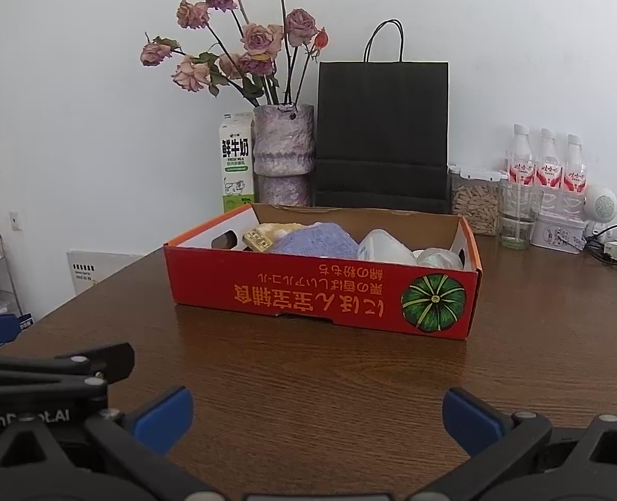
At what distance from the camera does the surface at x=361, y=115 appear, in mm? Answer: 701 millimeters
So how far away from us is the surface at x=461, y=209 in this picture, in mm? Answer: 691 millimeters
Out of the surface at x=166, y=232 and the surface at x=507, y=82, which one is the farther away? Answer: the surface at x=166, y=232
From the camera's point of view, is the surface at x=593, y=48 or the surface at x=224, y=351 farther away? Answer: the surface at x=593, y=48
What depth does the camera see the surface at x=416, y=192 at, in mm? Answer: 702 millimeters
